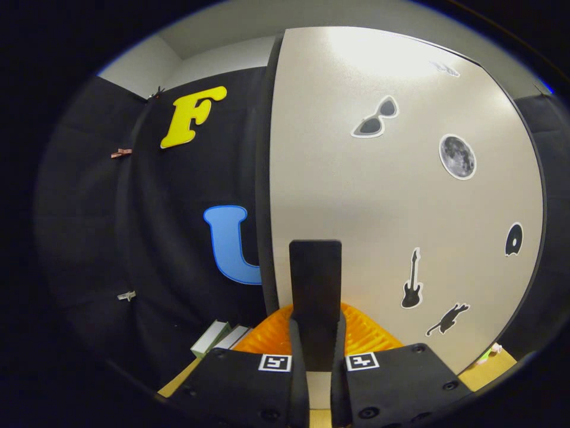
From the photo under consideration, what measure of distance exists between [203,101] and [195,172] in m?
0.377

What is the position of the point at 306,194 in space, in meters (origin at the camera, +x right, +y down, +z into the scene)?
(0.015, -0.016, 0.138)

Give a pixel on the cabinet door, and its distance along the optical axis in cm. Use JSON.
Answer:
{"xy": [396, 196], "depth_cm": 12.5}

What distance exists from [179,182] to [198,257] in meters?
0.342

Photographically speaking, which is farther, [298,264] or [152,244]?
[152,244]

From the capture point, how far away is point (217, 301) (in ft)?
2.160

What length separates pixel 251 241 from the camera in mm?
648

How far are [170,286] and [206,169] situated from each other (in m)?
0.562

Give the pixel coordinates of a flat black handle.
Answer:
(315,267)

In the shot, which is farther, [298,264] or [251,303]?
[251,303]

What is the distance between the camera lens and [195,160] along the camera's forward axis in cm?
68.2

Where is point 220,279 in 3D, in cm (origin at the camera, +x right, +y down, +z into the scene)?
(-25.0, 27.2, 66.8)

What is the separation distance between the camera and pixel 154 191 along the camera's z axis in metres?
0.700

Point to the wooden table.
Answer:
[180,380]

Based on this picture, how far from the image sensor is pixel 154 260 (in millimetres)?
674

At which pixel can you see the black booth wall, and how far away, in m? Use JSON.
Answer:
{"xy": [171, 238], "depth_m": 0.681}

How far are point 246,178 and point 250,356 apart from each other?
24.92 inches

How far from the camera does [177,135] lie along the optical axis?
2.248 ft

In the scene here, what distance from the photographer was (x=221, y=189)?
0.667 metres

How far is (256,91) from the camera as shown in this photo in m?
0.635
